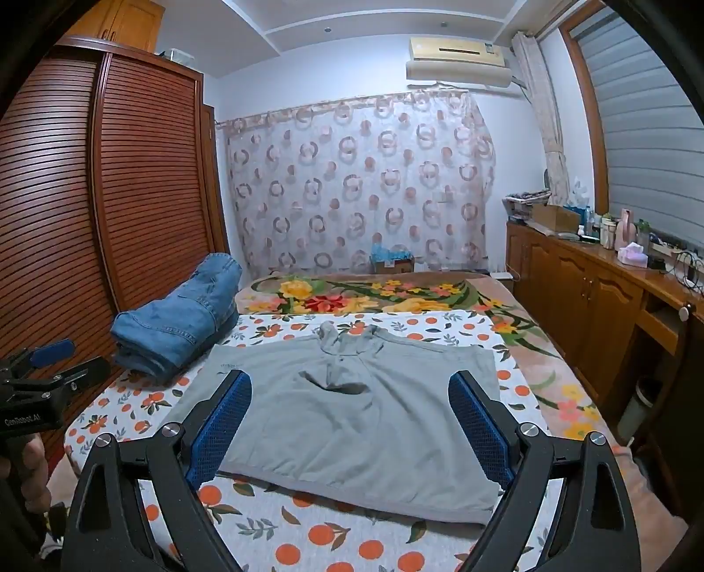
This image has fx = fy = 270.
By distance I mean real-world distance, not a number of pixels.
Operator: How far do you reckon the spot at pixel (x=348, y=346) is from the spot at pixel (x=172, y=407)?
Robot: The distance is about 0.206 m.
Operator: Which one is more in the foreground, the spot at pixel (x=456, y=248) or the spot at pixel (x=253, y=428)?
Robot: The spot at pixel (x=253, y=428) is in front.
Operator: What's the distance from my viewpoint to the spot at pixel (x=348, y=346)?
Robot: About 0.312 m.
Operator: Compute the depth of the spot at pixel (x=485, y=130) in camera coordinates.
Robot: It's about 1.646 m away.
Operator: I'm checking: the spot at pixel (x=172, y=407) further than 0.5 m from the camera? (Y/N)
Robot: N
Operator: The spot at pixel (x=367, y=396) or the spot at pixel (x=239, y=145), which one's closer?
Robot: That's the spot at pixel (x=367, y=396).
